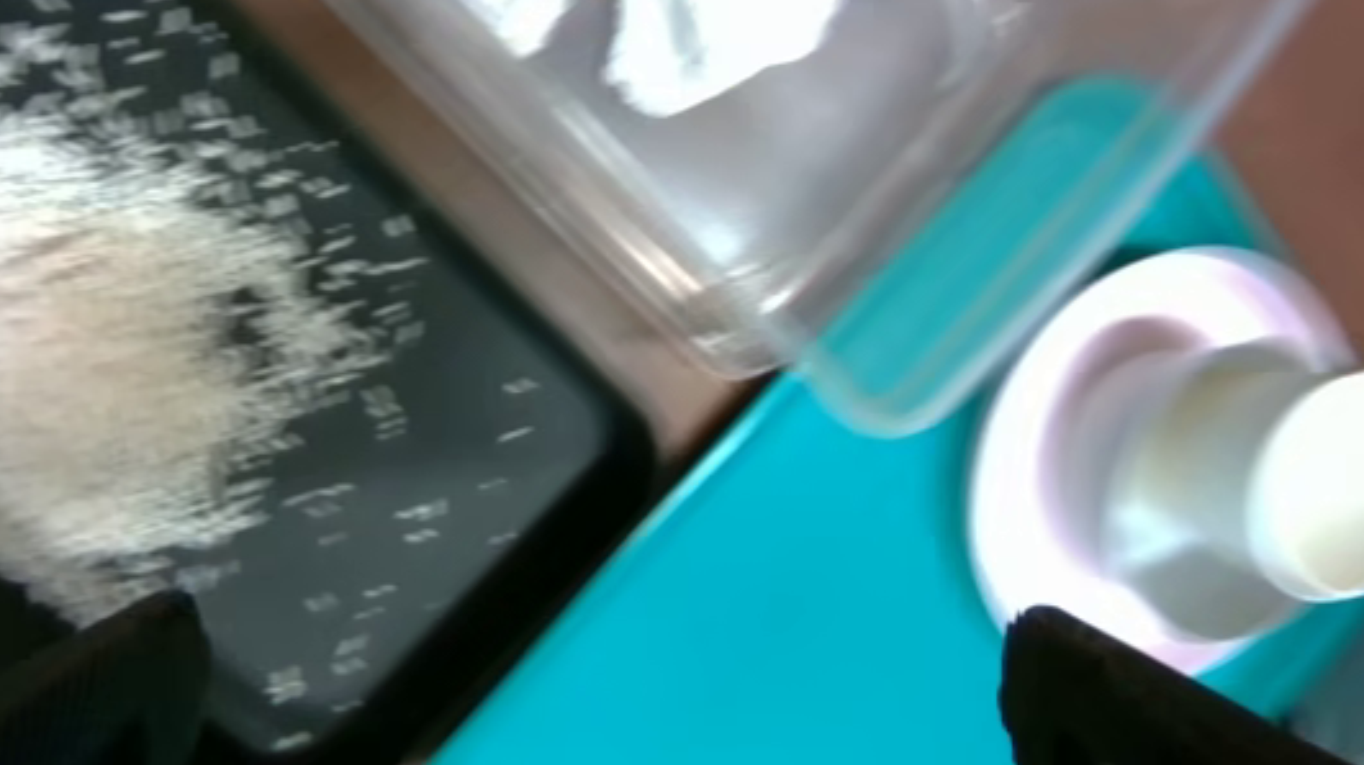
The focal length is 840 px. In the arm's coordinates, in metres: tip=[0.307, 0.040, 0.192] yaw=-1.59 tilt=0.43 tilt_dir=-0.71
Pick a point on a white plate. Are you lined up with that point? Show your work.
White plate: at (1203, 299)
Spot straight below the gripper: (443, 369)
Offset right in the picture ≈ 0.311 m
Offset up in the picture ≈ 0.022 m
Picture right, in the arm's axes = (cos(yaw), sin(yaw)) = (cos(-1.59), sin(-1.59)) = (-0.019, -1.000)
Picture up, in the arm's axes = (-sin(yaw), cos(yaw)) = (1.000, -0.019)
Move = offset right × picture right + offset up × picture up = 0.311 × (-0.019, -1.000) + 0.022 × (1.000, -0.019) = (0.016, -0.311) m
Target = tip + move = (0.307, 0.040) + (0.016, -0.311) = (0.323, -0.271) m
Length of the move = √(0.016² + (-0.311)²) = 0.311 m
Lined up (within 0.02 m)? 0.311 ≥ 0.02, so no
